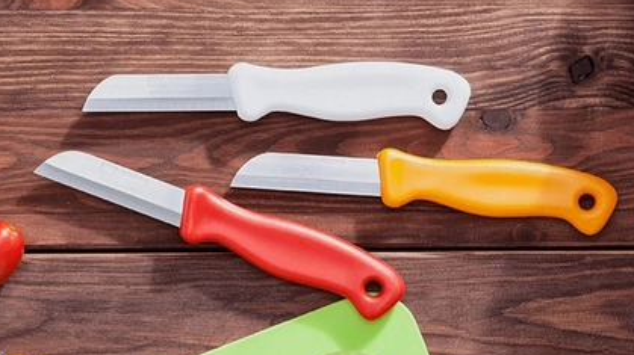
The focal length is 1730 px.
> What distance is the knife with red handle at <239, 230> from the camera at, in cm? Answer in JSON.
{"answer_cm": 76}
> What distance is the knife with orange handle at <444, 185> from the camera at, in cm? Answer in JSON.
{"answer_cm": 76}
> What distance is the spot at <270, 234> from the camera at, in cm? Answer in JSON.
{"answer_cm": 76}
> What distance is the spot at <421, 240> from the camera at, in cm? Answer in JSON.
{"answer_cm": 77}
> What distance is the spot at <195, 11> from the camera at, in cm? Answer in JSON.
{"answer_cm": 77}
